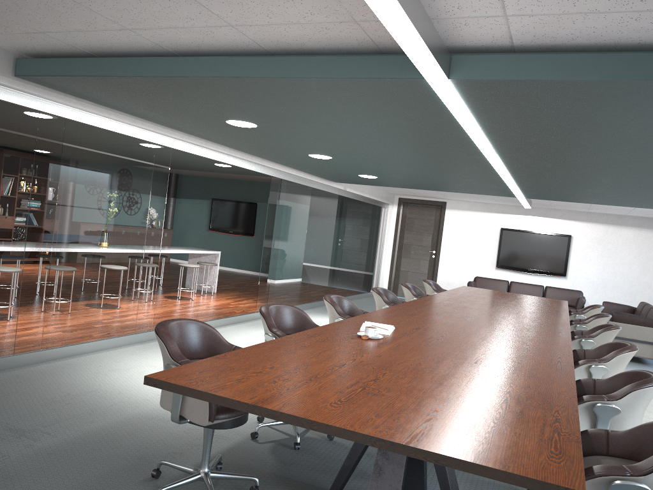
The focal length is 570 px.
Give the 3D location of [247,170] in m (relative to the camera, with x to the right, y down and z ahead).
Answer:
(-1.23, -1.15, 8.75)

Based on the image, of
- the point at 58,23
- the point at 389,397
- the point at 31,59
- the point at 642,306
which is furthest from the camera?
the point at 642,306

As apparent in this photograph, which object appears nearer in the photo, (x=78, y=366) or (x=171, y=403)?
(x=171, y=403)

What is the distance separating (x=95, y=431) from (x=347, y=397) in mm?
1891

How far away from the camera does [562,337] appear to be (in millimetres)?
4027

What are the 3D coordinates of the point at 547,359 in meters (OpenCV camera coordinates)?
(1.22, 0.63, 3.11)

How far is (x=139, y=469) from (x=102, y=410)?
87cm

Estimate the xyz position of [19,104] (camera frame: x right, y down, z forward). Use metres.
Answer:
(-2.13, -0.97, 3.92)

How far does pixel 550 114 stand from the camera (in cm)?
306

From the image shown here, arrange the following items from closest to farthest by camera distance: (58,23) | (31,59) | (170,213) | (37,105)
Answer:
(58,23) → (31,59) → (37,105) → (170,213)

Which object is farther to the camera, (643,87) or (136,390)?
(136,390)

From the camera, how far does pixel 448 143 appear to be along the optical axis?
432 centimetres

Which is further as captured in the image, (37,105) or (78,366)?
(78,366)

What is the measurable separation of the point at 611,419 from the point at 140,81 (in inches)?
124

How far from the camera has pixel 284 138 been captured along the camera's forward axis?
5.05 metres

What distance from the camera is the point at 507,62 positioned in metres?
2.53

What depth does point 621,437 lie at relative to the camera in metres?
2.08

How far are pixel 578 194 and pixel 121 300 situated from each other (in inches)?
205

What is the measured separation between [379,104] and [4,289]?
9.53ft

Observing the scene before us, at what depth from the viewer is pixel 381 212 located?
11762 millimetres

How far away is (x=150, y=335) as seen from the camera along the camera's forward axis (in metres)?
5.48

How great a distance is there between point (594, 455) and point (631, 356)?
69.5 inches

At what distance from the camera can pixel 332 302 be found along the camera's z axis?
14.1 ft
